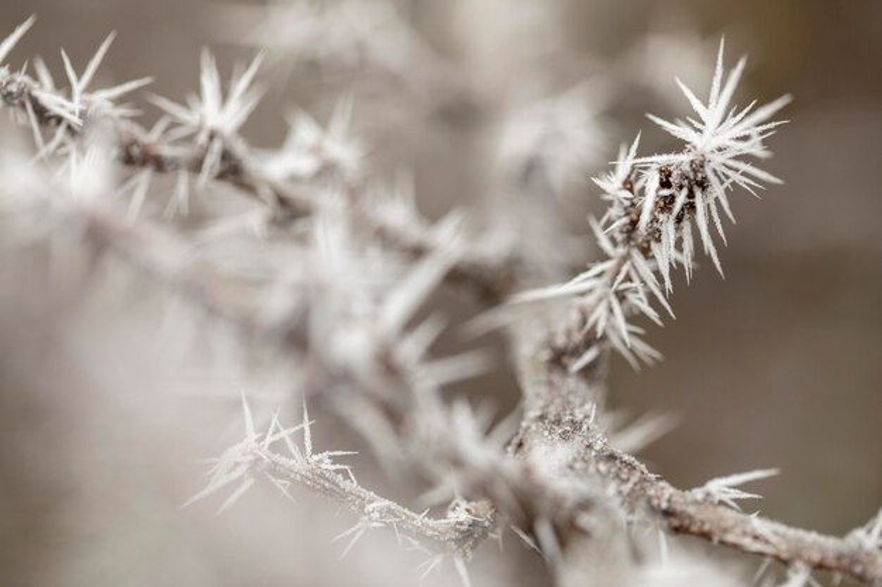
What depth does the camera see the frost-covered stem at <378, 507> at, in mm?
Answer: 139 millimetres
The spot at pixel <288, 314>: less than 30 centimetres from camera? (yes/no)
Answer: yes
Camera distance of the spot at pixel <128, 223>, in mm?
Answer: 186 millimetres
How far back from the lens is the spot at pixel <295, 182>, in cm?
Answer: 18 centimetres
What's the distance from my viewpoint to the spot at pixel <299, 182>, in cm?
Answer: 18 centimetres
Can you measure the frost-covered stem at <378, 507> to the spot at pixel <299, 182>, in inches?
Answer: 2 inches
